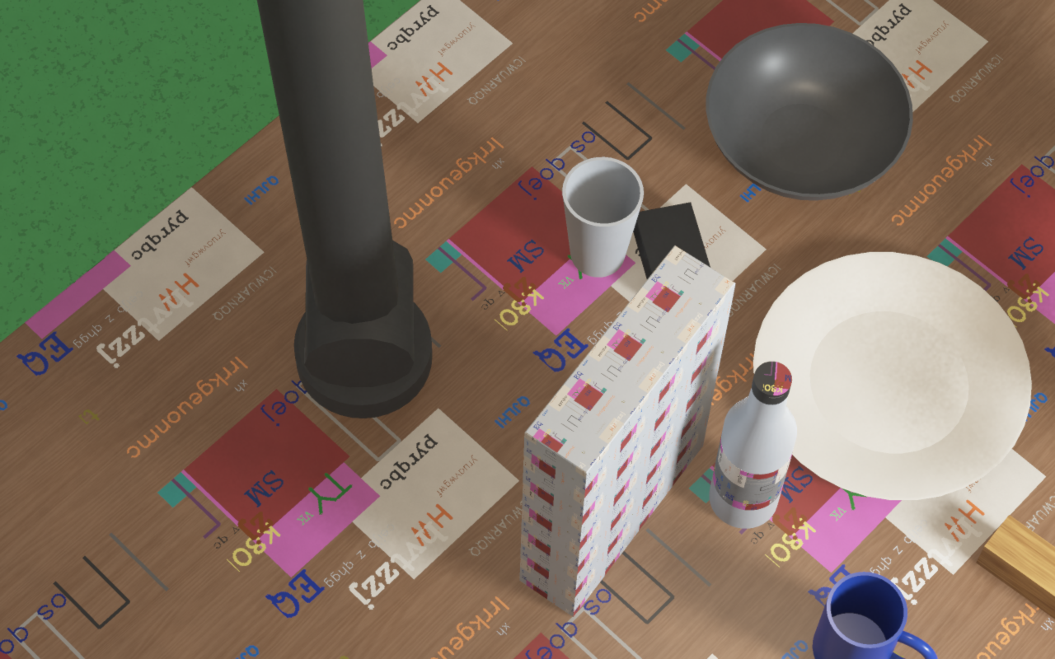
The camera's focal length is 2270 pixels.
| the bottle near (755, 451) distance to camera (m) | 1.83 |
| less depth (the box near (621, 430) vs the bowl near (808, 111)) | box |
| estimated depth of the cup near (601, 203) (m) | 2.05 |
